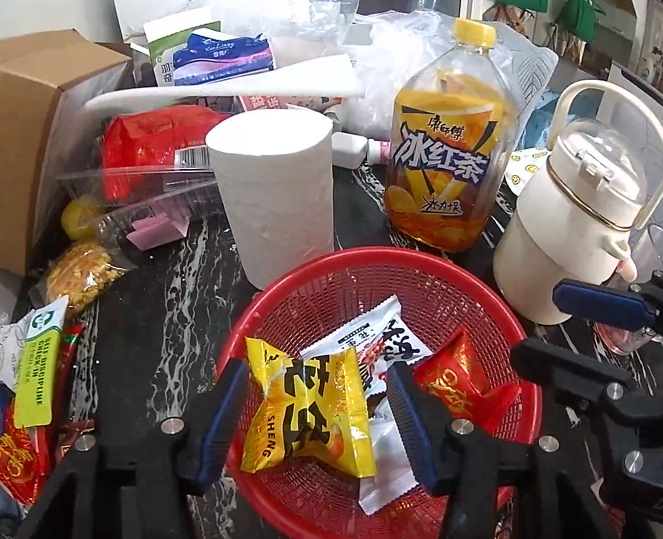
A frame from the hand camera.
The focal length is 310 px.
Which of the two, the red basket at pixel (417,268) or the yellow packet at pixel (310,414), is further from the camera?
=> The red basket
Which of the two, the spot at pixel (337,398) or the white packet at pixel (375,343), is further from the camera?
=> The white packet at pixel (375,343)
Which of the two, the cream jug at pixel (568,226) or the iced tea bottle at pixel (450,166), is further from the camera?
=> The iced tea bottle
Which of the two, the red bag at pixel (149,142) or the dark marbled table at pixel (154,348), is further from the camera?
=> The red bag
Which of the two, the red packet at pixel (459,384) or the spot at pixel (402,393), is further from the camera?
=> The red packet at pixel (459,384)
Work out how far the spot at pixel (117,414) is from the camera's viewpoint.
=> 18 centimetres
